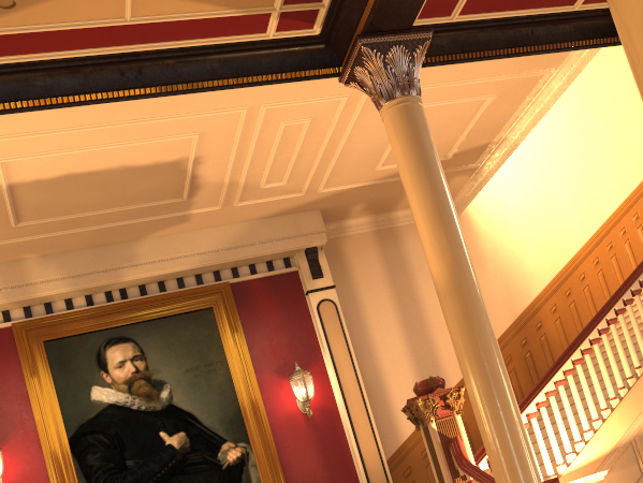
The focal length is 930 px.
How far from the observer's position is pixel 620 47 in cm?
1532

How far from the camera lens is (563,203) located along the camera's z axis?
45.9 ft

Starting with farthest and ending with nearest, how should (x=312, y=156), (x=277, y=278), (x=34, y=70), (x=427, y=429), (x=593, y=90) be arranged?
(x=593, y=90) > (x=277, y=278) > (x=312, y=156) > (x=427, y=429) > (x=34, y=70)

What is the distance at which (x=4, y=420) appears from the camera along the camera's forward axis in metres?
11.1

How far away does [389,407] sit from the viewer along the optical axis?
1224cm

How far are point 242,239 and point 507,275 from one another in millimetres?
3891

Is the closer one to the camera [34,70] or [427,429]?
[34,70]

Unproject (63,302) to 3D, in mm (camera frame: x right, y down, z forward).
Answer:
(-3022, 759, 11734)

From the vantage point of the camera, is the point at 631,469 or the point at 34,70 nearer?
the point at 34,70

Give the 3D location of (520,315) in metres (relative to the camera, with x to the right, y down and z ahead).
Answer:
(2.83, 1.02, 13.14)

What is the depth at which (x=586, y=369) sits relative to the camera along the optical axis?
11806 millimetres

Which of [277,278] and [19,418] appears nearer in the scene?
[19,418]

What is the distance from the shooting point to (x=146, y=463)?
11132mm

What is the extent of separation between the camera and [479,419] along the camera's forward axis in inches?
280

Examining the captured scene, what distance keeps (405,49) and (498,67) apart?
2.35 metres

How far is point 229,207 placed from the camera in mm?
11569

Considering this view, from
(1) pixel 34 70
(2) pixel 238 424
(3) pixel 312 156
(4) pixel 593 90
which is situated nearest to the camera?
(1) pixel 34 70

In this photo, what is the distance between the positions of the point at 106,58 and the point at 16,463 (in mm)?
5275

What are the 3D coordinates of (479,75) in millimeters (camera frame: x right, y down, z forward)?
(1634, -1726, 10011)

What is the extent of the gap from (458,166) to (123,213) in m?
4.22

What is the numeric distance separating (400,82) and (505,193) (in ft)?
20.7

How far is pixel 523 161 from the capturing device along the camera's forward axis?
555 inches

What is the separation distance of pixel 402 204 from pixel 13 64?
6.48 m
